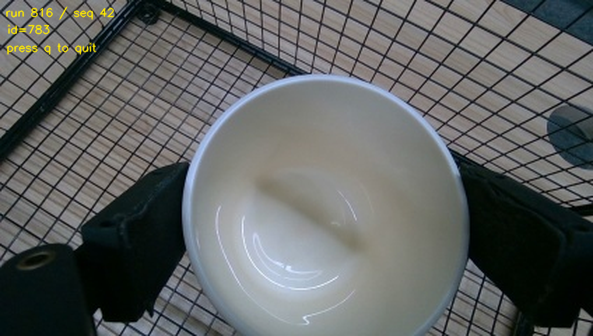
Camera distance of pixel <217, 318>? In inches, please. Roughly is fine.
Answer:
around 6 inches
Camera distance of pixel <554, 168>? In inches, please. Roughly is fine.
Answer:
around 8 inches
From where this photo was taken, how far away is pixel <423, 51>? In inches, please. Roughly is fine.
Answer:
around 9 inches
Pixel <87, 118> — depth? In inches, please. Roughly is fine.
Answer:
around 7 inches
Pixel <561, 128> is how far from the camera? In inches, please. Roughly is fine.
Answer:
around 8 inches
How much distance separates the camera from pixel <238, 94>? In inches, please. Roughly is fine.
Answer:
around 8 inches
